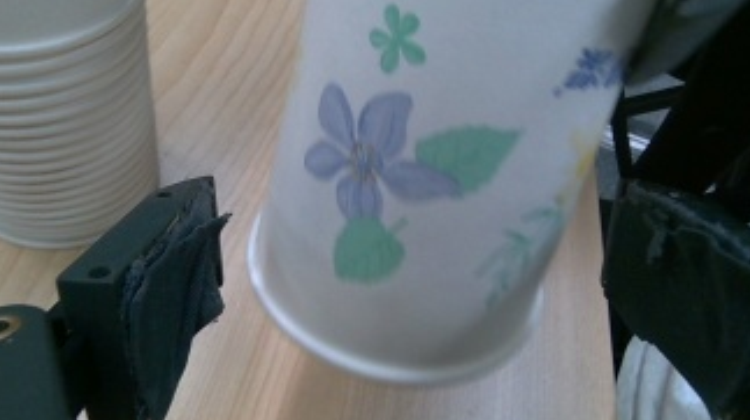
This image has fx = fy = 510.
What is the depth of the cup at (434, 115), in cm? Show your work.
Actual span: about 5.1 cm
Edges: (299, 65), (586, 173)
Span in pixels = sqrt((586 - 299)^2 + (173 - 65)^2) = 307 px
Depth = focal length * actual span / span in pixels = 510 * 5.1 / 307 = 8.5 cm
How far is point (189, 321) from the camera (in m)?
0.084
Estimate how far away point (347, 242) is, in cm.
9.0
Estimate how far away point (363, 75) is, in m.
0.077
